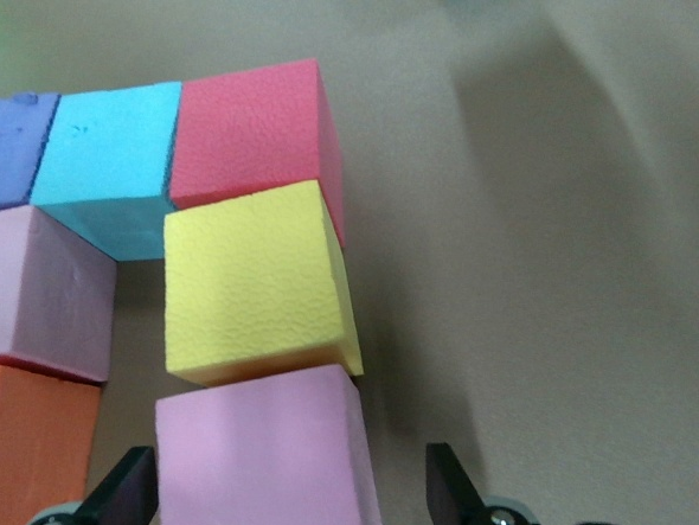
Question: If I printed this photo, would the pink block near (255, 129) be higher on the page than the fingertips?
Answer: Yes.

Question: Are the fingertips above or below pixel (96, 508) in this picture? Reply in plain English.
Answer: In the picture, the fingertips are above pixel (96, 508).

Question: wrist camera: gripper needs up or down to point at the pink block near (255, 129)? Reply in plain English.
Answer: Up, in the image.

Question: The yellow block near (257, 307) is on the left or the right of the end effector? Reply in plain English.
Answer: Easy: left.

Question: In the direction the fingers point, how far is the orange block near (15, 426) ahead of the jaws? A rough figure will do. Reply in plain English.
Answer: 7 mm forward.

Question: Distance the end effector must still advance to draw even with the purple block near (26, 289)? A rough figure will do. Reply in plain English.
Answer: Still 22 mm.

